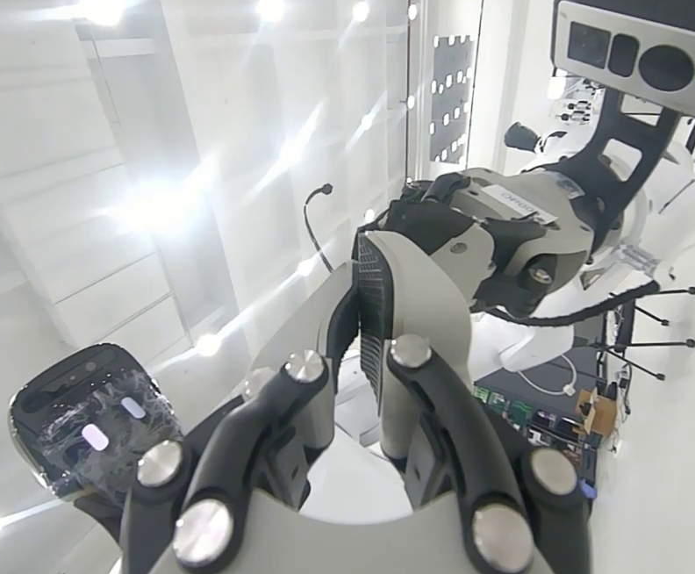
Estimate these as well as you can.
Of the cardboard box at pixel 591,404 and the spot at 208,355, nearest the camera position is the cardboard box at pixel 591,404.
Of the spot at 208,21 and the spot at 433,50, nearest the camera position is the spot at 208,21.
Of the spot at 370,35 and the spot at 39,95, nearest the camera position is the spot at 39,95.
